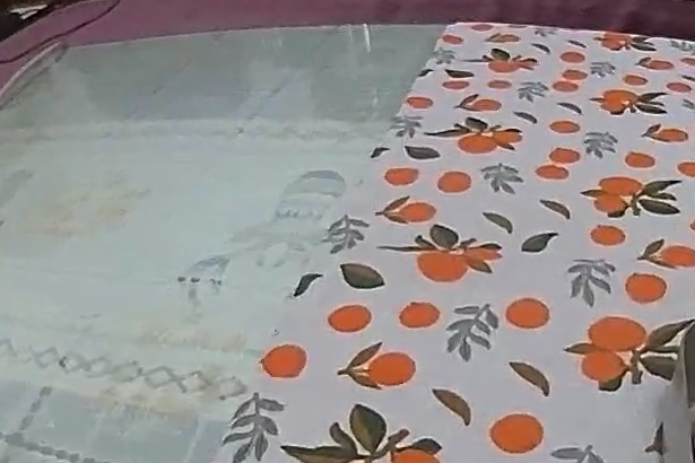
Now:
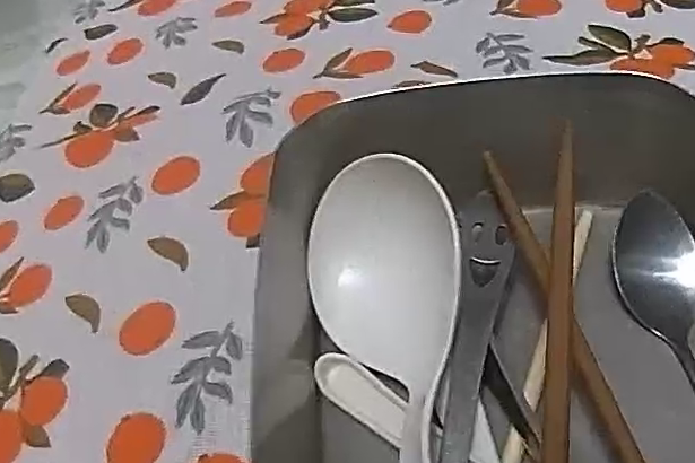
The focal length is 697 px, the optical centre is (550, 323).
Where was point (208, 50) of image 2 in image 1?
[537, 205]
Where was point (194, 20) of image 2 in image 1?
[517, 172]
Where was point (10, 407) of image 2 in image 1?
out of view
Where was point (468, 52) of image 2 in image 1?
out of view
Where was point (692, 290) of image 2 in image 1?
out of view
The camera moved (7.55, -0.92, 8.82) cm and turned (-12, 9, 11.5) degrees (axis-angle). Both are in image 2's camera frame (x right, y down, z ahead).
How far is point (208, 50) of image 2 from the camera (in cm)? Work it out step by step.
Match in image 1: (537, 205)
Lens distortion: too large to triangulate
Depth by eye ≈ 29.4 cm
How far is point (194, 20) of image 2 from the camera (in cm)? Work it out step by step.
Match in image 1: (517, 172)
Lens distortion: too large to triangulate
Depth by eye ≈ 31.3 cm
